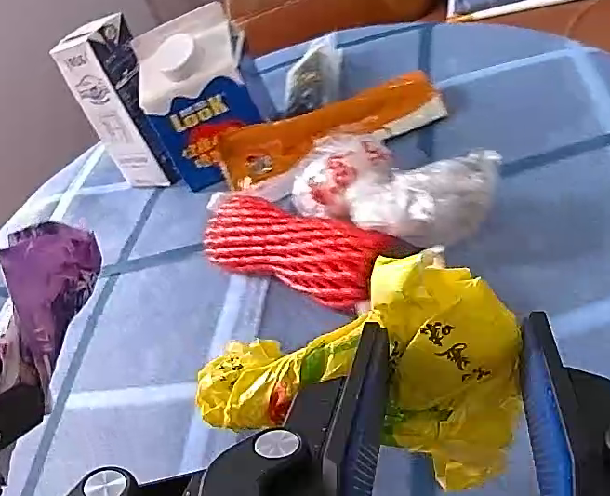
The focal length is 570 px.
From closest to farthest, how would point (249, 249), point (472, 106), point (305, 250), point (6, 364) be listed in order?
point (6, 364) < point (305, 250) < point (249, 249) < point (472, 106)

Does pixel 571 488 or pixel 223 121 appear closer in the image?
pixel 571 488

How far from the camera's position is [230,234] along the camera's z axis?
309 millimetres

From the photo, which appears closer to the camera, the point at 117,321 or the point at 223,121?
the point at 117,321

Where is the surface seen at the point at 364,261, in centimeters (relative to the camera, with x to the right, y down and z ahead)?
(2.6, 0.6, 25.3)

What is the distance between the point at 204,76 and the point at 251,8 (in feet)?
2.753

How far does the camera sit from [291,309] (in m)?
0.283

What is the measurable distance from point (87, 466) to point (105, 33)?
272 mm

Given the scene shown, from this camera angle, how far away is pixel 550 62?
0.332 m

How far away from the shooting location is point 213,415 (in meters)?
0.159

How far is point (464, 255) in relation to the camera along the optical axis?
256 millimetres

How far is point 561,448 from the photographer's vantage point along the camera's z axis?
0.074 m

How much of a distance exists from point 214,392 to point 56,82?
1989 millimetres

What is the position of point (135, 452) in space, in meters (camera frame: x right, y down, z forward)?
(-0.085, 0.097, 0.256)

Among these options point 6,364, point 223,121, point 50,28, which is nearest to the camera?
point 6,364

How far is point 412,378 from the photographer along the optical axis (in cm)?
11.3

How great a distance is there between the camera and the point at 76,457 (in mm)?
269

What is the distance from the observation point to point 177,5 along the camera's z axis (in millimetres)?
2397

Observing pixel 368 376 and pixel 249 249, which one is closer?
pixel 368 376

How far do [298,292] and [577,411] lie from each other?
21.5cm

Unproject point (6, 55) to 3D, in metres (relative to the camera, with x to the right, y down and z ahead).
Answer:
(-1.017, -0.577, 1.632)

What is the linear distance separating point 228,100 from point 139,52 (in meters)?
0.075

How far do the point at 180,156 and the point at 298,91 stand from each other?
105 mm
